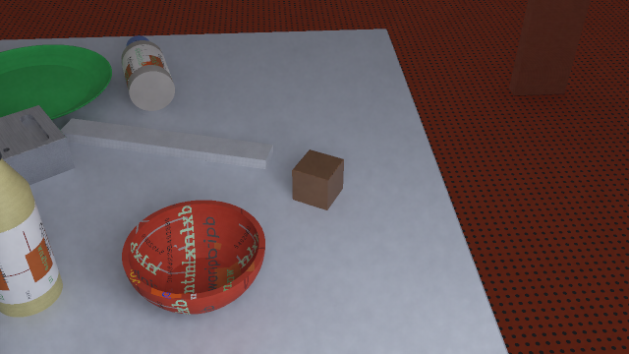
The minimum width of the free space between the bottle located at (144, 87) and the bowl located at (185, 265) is 22.1 centimeters.
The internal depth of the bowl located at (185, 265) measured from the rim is 4.0 centimeters.
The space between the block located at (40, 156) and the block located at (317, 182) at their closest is 22.1 centimeters.
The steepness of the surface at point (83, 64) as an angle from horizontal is 23 deg.
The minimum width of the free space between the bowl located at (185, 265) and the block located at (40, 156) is 15.8 centimeters.
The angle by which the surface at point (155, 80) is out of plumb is 0 deg.
